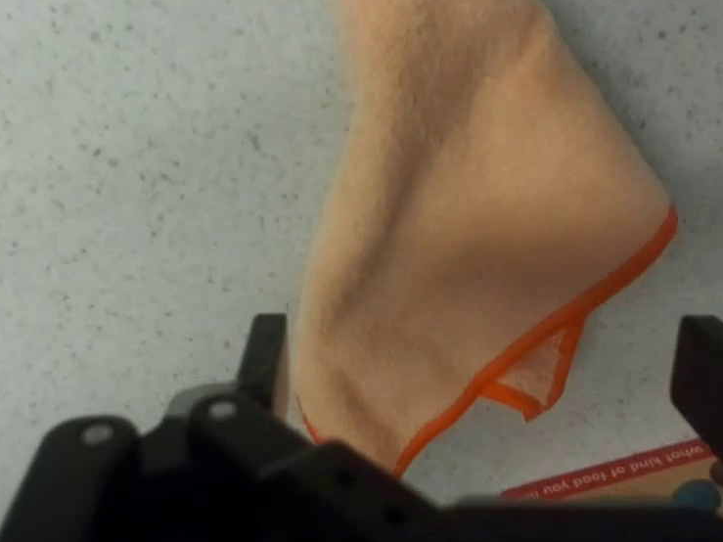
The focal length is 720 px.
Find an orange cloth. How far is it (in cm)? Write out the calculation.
Location: (501, 217)
Opposite edges: (336, 176), (673, 212)
Size in pixels = √((673 - 336)² + (212 - 176)²) = 339 px
Physical size ≈ 10.9 cm
Distance from the camera = focal length · physical size / size in pixels = 720 · 10.9 / 339 = 23.2 cm
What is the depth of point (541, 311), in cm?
24.7
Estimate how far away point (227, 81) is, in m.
0.218
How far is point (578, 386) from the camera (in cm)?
27.7
